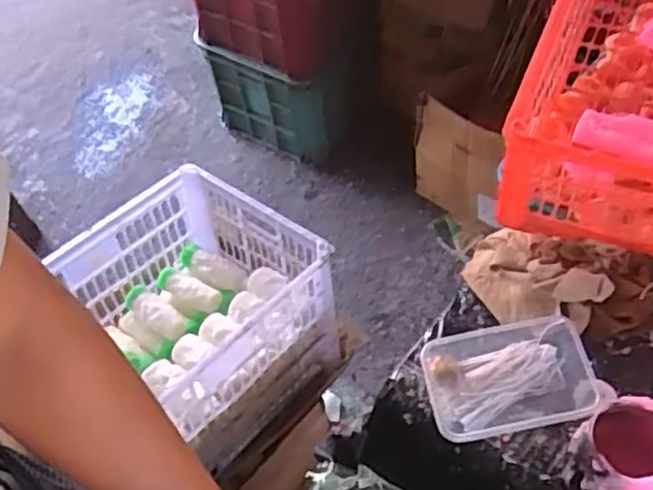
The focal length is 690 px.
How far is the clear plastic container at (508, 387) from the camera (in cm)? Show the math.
Endpoints: (428, 397), (591, 364)
Real span ≈ 17.0 cm
Span in the image = √((591 - 428)² + (397 - 364)²) = 166 px
Depth = focal length · real span / span in the image = 690 · 17.0 / 166 = 70.7 cm
